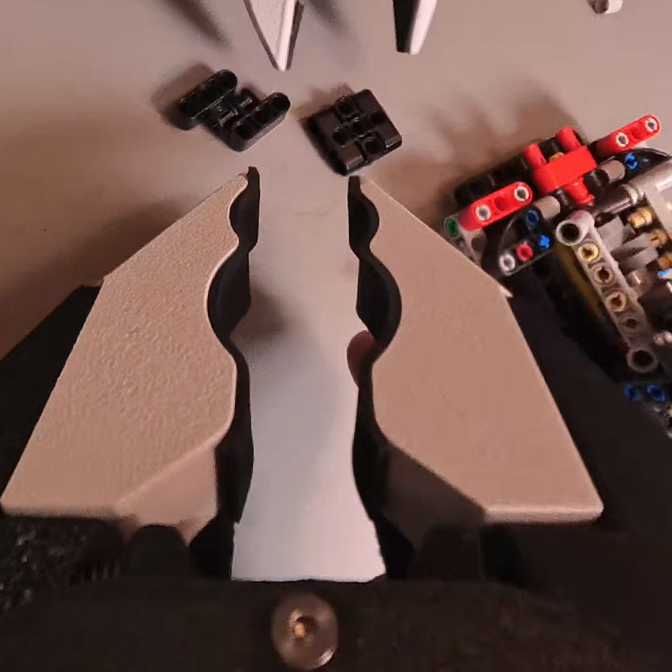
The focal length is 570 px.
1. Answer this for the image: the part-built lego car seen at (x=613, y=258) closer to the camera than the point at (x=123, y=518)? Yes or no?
No.
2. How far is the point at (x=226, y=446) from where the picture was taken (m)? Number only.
0.074
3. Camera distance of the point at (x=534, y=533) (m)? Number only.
0.067
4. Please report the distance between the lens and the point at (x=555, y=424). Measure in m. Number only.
0.077
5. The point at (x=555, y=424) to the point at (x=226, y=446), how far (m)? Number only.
0.042
